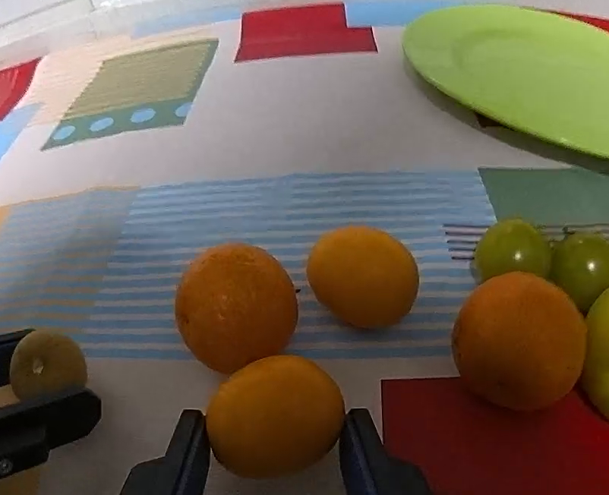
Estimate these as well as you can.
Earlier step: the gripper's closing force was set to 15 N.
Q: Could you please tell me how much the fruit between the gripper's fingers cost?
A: I can't tell what the fruit cost from this photo.
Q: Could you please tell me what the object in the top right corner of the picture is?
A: A green plate
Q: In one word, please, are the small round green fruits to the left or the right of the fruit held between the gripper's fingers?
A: Right
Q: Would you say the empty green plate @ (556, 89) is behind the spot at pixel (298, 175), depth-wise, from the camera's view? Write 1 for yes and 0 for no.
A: 1
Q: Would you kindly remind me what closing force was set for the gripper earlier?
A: The gripper's closing force was set to 15 N.
